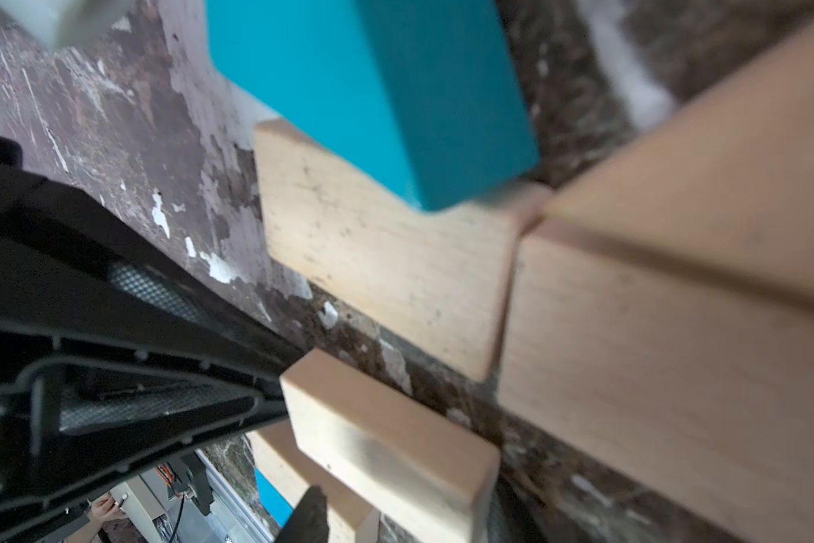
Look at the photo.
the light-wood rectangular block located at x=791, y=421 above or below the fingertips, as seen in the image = above
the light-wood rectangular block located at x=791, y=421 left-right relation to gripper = right
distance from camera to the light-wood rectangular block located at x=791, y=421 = 1.6 inches
